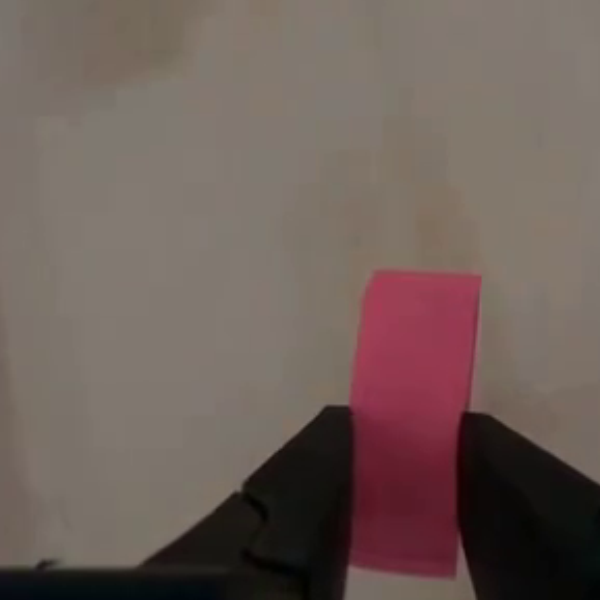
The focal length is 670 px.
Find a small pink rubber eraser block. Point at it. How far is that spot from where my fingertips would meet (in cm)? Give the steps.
Where the fingertips would meet: pixel (415, 447), depth ≈ 11.0 cm
Small pink rubber eraser block: pixel (420, 304), depth ≈ 11.3 cm
Ahead = object depth - fingertip depth = 11.3 - 11.0 = 0.3 cm
Right of the fingertips ≈ 0.1 cm
Down from the fingertips ≈ -2.3 cm
Straight-line distance = sqrt(ahead^2 + right^2 + down^2) = sqrt(0.3^2 + 0.1^2 + (-2.3)^2) = 2.3 cm
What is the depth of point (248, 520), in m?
0.068
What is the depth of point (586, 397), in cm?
16.2
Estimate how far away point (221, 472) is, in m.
0.170
